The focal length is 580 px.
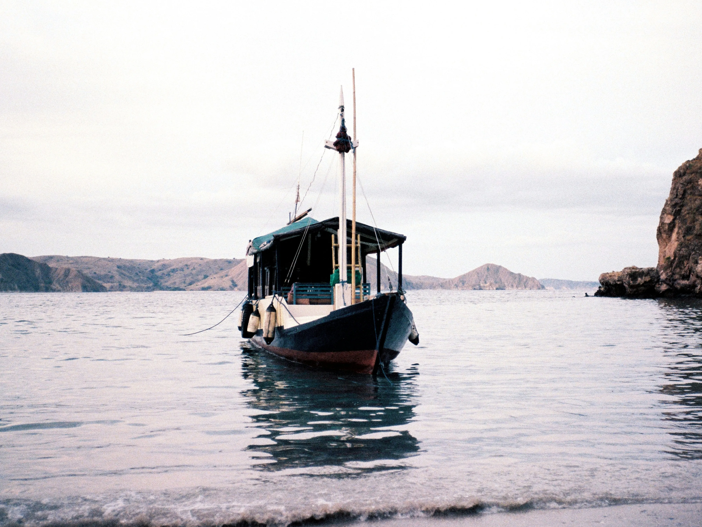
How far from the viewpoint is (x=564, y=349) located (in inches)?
917

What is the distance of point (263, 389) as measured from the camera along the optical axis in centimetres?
1475

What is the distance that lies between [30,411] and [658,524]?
1166 centimetres

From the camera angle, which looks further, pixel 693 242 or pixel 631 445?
pixel 693 242

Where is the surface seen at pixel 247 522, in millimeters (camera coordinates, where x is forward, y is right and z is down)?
(5423, -948, 2366)

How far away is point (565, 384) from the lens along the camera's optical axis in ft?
47.1

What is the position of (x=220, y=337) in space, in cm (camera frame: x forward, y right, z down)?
(3367, -737, 421)

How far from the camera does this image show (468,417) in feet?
35.1

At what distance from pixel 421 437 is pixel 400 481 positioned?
102 inches

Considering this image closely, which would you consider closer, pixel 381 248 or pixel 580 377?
pixel 580 377

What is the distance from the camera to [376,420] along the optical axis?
10500 millimetres

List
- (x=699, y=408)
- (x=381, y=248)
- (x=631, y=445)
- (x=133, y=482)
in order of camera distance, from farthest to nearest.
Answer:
(x=381, y=248), (x=699, y=408), (x=631, y=445), (x=133, y=482)

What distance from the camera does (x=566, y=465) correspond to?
283 inches

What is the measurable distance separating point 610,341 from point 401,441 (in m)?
19.9

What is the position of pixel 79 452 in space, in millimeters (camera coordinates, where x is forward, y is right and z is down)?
(8614, -3886, 2705)

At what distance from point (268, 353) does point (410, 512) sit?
1708 cm

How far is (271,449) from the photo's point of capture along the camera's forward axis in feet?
28.0

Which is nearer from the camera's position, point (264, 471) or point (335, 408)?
point (264, 471)

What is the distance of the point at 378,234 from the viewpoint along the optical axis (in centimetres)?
1827

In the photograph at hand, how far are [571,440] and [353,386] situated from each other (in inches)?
267

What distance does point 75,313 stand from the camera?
66398 millimetres

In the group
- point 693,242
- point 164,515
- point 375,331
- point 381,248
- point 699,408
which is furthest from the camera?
point 693,242

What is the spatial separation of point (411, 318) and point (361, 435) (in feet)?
26.9
